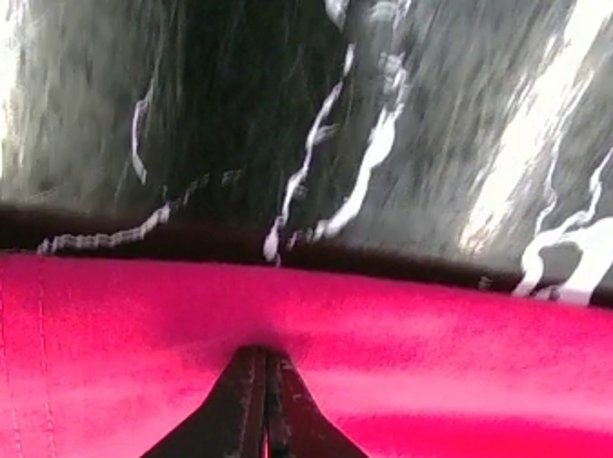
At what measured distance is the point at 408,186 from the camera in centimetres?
12.7

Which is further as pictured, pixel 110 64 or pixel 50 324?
pixel 50 324

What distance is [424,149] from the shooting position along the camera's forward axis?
12.3cm

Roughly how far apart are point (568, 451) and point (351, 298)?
0.07 m

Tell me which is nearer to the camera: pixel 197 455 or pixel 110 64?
pixel 197 455

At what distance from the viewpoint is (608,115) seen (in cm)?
12.3

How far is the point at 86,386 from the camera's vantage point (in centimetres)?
13.9

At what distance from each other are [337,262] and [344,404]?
36 mm

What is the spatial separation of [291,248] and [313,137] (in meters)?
0.02

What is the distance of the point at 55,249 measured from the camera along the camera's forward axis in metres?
0.13

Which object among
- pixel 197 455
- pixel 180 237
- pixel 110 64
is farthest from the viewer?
pixel 180 237

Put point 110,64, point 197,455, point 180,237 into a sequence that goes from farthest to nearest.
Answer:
1. point 180,237
2. point 110,64
3. point 197,455

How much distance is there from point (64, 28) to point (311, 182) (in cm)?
4.7

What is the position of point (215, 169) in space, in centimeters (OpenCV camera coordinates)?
(-1.5, -1.0, 12.0)

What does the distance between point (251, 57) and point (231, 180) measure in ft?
0.07

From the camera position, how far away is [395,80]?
0.11 meters

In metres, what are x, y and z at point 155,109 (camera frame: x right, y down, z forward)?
(-0.024, -0.019, 0.112)

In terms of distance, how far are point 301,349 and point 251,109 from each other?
0.05 metres

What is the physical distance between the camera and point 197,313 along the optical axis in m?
0.13

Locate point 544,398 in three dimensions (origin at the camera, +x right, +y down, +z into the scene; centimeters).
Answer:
(5.2, 3.8, 15.6)

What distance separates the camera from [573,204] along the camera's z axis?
0.13 meters

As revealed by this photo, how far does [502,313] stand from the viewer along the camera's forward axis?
0.14 metres

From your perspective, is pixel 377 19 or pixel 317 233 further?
pixel 317 233
